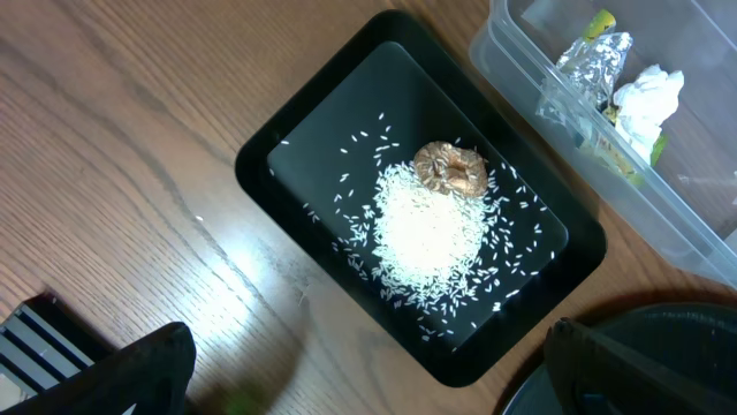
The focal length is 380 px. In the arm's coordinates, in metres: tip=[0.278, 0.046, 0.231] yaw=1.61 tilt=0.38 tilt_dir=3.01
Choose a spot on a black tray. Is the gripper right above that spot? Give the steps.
Black tray: pixel (393, 75)
Going straight down, the gripper lands at: (350, 224)
Gap right in the image ≈ 0.035 m
Gap up in the image ≈ 0.130 m
Image right, in the arm's axes = (cos(yaw), sin(yaw)) = (cos(1.61), sin(1.61)) = (-0.039, 0.999)
Image up, in the arm's axes = (-sin(yaw), cos(yaw)) = (-0.999, -0.039)
Move = gap right × image right + gap up × image up = 0.035 × (-0.039, 0.999) + 0.130 × (-0.999, -0.039) = (-0.131, 0.030) m
New position = tip + move = (0.278, 0.046) + (-0.131, 0.030) = (0.147, 0.076) m
Distance to move = √((-0.131)² + 0.030²) = 0.134 m
Lined up (within 0.02 m)? 0.134 ≥ 0.02, so no
